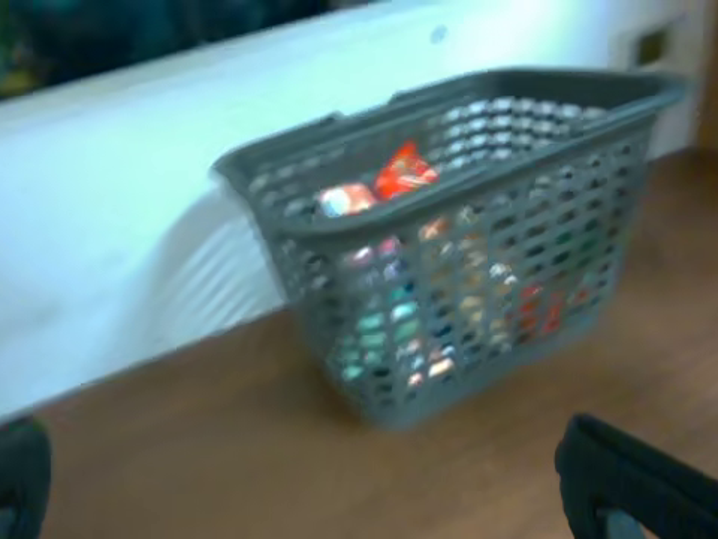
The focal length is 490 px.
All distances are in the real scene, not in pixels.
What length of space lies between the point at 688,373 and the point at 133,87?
2.307ft

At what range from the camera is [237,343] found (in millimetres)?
711

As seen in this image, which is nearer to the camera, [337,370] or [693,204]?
[337,370]

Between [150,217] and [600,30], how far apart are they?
30.29 inches

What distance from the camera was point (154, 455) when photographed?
1.800 feet

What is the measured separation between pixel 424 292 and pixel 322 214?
0.24m

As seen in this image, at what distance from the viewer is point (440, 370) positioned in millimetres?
501

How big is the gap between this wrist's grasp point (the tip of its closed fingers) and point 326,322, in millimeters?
350

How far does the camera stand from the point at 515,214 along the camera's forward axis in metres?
0.44

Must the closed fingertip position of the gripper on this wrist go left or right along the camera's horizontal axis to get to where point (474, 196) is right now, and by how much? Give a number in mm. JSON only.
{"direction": "right", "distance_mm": 101}

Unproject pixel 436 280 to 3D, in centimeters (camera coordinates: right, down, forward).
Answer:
(6.6, 1.0, 43.1)

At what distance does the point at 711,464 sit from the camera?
446mm

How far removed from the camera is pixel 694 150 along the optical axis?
3.334 feet

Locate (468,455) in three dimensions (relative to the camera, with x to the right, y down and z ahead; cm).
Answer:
(10.8, 18.5, 48.9)

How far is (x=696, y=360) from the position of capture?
0.55 metres

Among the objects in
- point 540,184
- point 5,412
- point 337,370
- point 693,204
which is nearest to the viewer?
point 540,184

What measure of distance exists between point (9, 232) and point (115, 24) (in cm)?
29.0

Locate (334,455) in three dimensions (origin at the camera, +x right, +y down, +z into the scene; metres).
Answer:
(-0.027, 0.197, 0.512)

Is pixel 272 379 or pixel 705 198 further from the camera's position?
pixel 705 198

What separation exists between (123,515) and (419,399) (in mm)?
331

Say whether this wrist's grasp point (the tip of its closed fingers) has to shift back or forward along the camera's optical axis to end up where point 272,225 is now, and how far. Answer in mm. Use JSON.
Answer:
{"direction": "forward", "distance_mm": 288}

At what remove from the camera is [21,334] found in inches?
24.34

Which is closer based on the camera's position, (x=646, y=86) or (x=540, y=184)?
(x=540, y=184)

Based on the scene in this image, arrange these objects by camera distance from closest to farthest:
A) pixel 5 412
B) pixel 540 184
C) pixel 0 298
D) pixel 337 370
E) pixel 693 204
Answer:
pixel 540 184, pixel 337 370, pixel 0 298, pixel 5 412, pixel 693 204

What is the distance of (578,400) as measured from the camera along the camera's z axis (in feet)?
1.73

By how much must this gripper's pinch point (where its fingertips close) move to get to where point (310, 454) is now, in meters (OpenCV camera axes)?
(-0.044, 0.165, 0.424)

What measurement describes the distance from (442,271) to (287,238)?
0.14 metres
